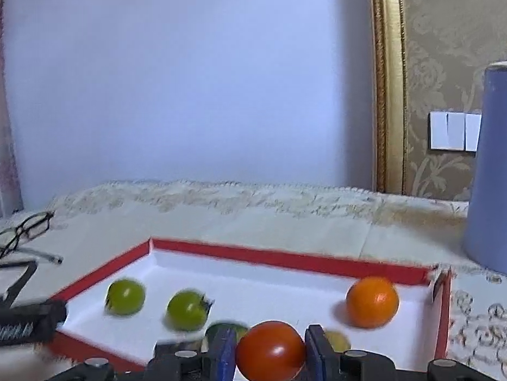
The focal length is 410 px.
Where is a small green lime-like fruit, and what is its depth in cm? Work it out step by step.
Position in the image: (125, 298)
Edge pixels: (121, 316), (129, 279)
Size in pixels = sqrt((129 - 121)^2 + (316 - 279)^2) = 38 px
Actual size ≈ 3.4 cm
Depth = focal length * actual size / size in pixels = 410 * 3.4 / 38 = 36.7 cm
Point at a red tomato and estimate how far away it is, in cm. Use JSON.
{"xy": [269, 355], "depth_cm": 12.1}
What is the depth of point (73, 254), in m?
0.516
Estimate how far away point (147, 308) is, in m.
0.368
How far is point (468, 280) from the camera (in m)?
0.389
